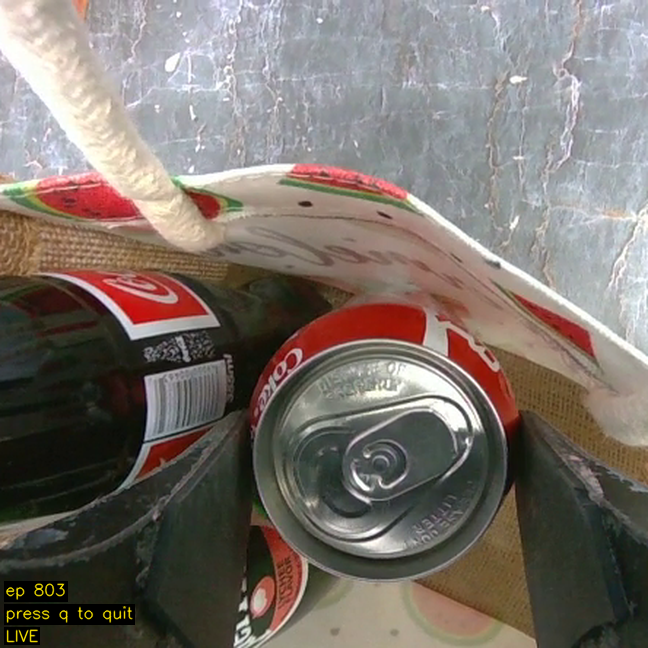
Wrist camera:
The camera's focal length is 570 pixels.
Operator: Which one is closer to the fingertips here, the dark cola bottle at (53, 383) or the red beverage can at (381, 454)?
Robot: It's the red beverage can.
